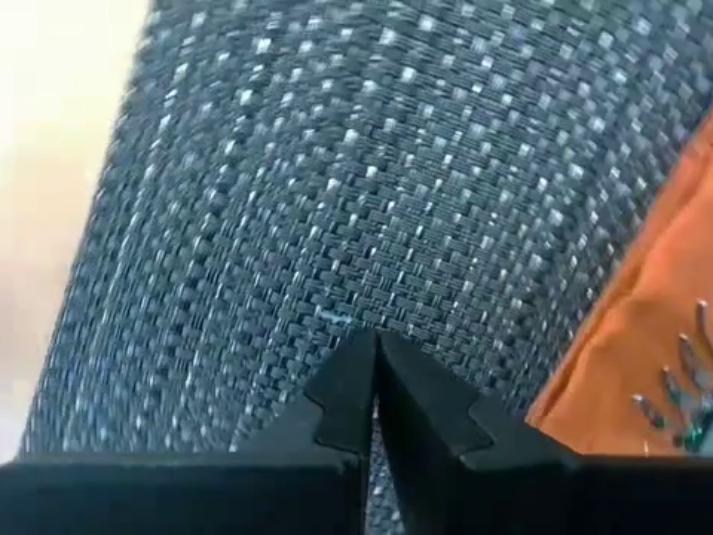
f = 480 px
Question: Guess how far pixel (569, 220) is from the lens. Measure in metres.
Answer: 0.090 metres.

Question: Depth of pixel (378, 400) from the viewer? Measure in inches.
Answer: 3.7 inches.

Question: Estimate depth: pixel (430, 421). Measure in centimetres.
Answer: 6.7 centimetres.

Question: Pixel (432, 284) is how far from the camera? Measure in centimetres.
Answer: 9.0 centimetres.

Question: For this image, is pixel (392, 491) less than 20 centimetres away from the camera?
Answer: Yep.

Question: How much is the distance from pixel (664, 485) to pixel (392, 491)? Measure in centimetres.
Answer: 7.4 centimetres.

